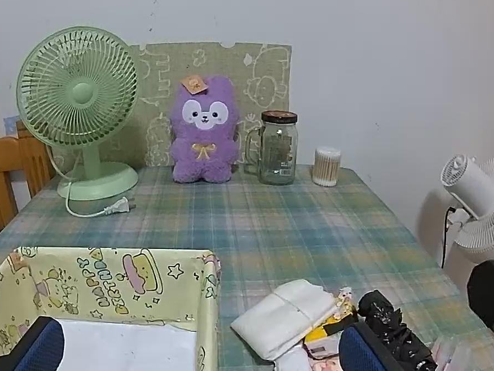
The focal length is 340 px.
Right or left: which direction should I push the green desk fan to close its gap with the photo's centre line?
right

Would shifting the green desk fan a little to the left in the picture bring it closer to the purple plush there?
no

